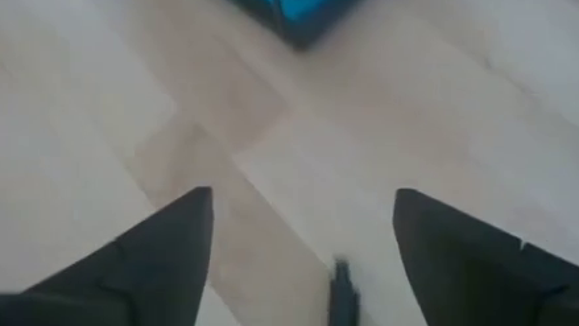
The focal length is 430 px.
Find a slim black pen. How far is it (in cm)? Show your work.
Pixel: (342, 313)
Endpoints: (327, 317), (358, 319)
Span in pixels = sqrt((358 - 327)^2 + (319 - 317)^2) = 31 px
Physical span ≈ 1.4 cm
Depth = focal length * physical span / span in pixels = 430 * 1.4 / 31 = 19.4 cm
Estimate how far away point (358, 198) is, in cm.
21.7
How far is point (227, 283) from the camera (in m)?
0.209
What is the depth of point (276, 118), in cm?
24.4
